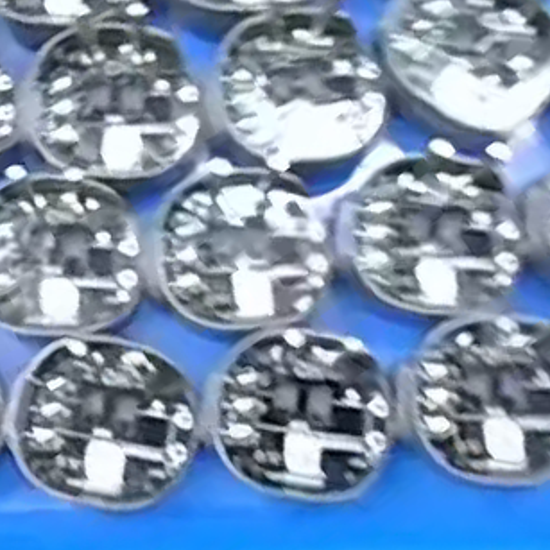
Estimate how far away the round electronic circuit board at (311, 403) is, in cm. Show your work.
Edge pixels: (207, 414), (394, 414)
Actual size ≈ 2.9 cm
Apparent size = 394 - 207 = 187 px
Focal length ≈ 1080 px
Distance = focal length * actual size / apparent size = 1080 * 2.9 / 187 = 16.7 cm
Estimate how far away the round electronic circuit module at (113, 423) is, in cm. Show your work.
Edge pixels: (5, 423), (199, 423)
Actual size ≈ 3.0 cm
Apparent size = 199 - 5 = 194 px
Distance = focal length * actual size / apparent size = 1080 * 3.0 / 194 = 16.7 cm
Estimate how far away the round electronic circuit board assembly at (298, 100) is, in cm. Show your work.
Edge pixels: (209, 93), (386, 92)
Actual size ≈ 2.9 cm
Apparent size = sqrt((386 - 209)^2 + (93 - 92)^2) = 177 px
Distance = focal length * actual size / apparent size = 1080 * 2.9 / 177 = 17.7 cm
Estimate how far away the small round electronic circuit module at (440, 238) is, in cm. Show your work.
Edge pixels: (335, 230), (521, 231)
Actual size ≈ 2.9 cm
Apparent size = sqrt((521 - 335)^2 + (231 - 230)^2) = 186 px
Distance = focal length * actual size / apparent size = 1080 * 2.9 / 186 = 16.8 cm
